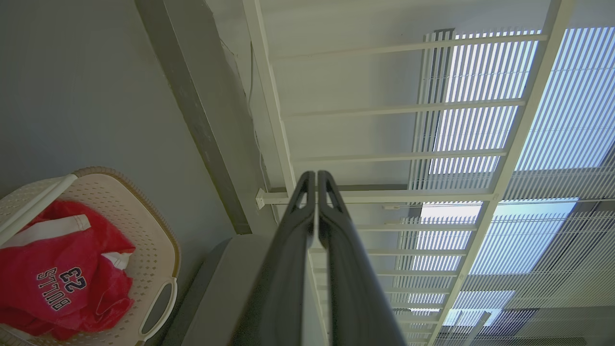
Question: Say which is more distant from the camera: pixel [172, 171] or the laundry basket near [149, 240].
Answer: Pixel [172, 171].

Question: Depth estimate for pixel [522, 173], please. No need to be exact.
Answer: 104 cm.

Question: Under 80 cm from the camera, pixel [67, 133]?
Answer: Yes.

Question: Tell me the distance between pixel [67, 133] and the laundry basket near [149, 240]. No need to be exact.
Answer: 24 cm.

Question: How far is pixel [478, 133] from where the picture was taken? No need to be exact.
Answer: 84 cm.

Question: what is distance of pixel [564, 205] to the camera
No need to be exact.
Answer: 107 cm.

